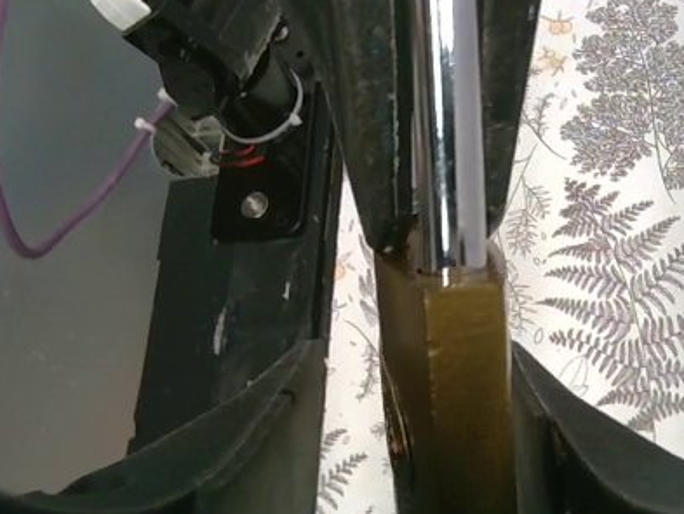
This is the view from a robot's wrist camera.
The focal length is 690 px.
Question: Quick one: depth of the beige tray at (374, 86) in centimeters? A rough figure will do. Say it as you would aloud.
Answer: No beige tray visible.

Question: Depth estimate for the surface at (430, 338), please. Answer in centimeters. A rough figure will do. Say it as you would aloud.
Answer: Eight centimetres.

